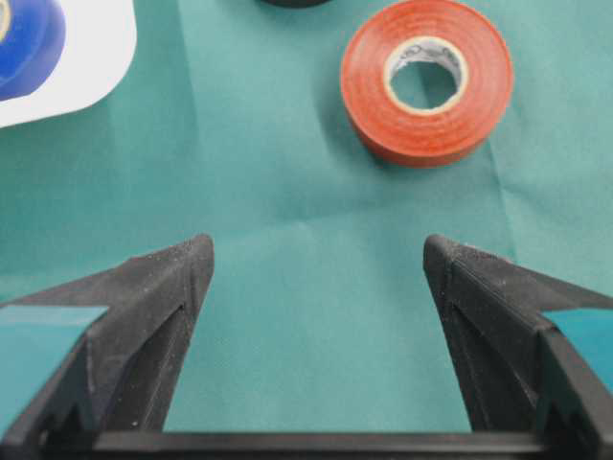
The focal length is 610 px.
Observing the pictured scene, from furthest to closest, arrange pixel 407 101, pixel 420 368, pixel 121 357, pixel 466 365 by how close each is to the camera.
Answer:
pixel 407 101 → pixel 420 368 → pixel 466 365 → pixel 121 357

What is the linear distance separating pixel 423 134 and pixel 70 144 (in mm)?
169

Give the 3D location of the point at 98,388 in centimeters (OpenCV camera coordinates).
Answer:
(-3.1, 2.8, 9.6)

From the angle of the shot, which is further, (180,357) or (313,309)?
(313,309)

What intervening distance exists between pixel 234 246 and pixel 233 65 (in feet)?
0.293

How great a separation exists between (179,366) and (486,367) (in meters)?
0.068

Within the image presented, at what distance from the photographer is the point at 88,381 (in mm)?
92

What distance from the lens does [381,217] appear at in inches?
11.03

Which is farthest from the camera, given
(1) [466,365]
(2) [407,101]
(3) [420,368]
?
(2) [407,101]

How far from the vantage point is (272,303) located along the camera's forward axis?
0.906 feet

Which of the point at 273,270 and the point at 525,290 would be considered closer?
the point at 525,290

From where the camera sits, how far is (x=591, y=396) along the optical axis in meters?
0.083

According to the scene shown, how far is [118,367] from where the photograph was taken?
104 millimetres

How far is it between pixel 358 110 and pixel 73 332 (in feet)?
0.655

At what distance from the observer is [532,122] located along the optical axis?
28.2 centimetres

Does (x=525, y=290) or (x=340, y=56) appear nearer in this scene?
(x=525, y=290)

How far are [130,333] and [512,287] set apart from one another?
2.84 inches

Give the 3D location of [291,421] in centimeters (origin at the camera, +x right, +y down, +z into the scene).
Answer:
(-0.2, 8.9, 26.3)

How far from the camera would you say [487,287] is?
0.395ft

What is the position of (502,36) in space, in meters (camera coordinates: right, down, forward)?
(0.097, -0.083, 0.291)

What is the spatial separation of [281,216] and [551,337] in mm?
196

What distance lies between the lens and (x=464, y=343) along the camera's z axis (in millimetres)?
138

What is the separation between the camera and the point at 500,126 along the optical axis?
0.283 m
